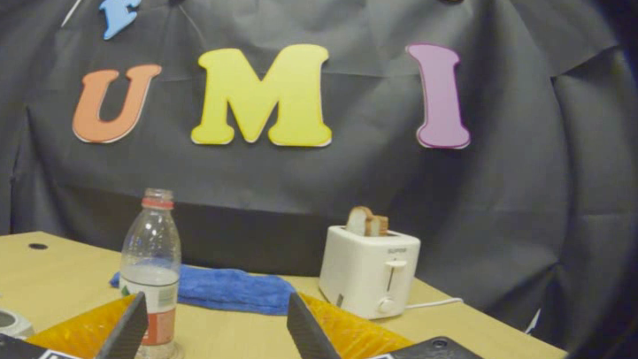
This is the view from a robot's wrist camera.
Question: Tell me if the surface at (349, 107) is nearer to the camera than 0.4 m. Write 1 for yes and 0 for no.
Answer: 0

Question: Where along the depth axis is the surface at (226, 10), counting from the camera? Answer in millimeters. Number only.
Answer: 786

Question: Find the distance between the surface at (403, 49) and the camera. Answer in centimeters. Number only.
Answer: 71.6

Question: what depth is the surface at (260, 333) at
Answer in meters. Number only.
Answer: 0.375

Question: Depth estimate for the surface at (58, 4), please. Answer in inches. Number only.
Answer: 29.6

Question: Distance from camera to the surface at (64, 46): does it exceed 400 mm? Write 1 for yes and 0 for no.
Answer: 1

